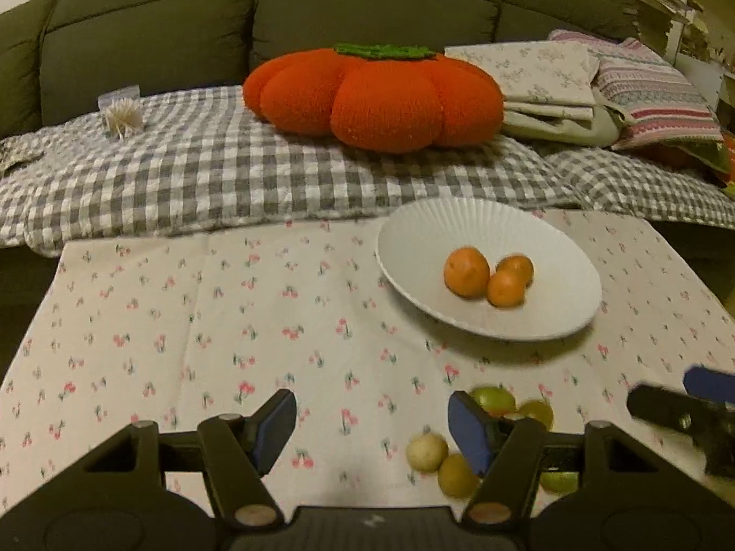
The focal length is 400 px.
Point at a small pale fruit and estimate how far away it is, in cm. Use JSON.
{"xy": [426, 453], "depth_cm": 22.1}
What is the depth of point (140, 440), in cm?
7.8
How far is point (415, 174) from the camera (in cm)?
45.6
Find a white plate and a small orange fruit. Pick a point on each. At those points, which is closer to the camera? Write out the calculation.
White plate: at (417, 238), depth ≈ 38.0 cm
Small orange fruit: at (464, 269), depth ≈ 33.1 cm
Comparison: 33.1 < 38.0
Closer: small orange fruit
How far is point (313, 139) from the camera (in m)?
0.458
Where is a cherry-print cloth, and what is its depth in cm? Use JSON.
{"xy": [180, 332], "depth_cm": 30.2}
